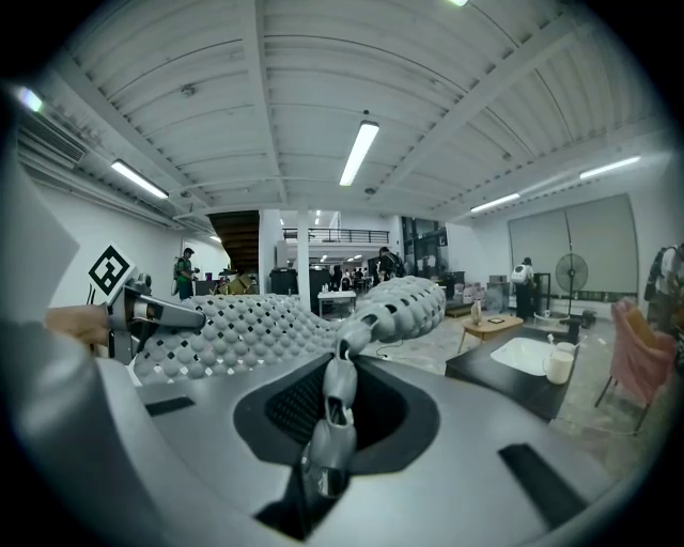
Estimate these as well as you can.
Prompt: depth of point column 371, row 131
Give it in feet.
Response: It's roughly 4 ft from the lens.

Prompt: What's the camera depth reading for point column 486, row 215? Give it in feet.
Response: Depth: 12 ft.

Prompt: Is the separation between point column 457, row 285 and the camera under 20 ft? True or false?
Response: True.

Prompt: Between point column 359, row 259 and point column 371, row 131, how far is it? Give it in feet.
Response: Looks like 13 ft.

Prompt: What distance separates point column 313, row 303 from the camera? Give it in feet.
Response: About 11 ft from the camera.

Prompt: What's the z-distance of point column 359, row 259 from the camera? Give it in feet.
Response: Roughly 17 ft from the viewpoint.

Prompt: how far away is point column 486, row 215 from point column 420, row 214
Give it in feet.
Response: My estimate is 7 ft.

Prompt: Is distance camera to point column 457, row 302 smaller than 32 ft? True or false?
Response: True.

